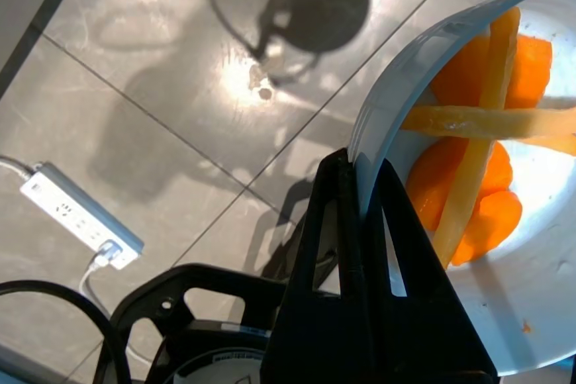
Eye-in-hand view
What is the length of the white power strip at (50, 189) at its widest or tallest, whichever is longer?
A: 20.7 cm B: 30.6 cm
A

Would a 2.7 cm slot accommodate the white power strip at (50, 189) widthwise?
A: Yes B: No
B

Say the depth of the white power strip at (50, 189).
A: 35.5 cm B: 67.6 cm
B

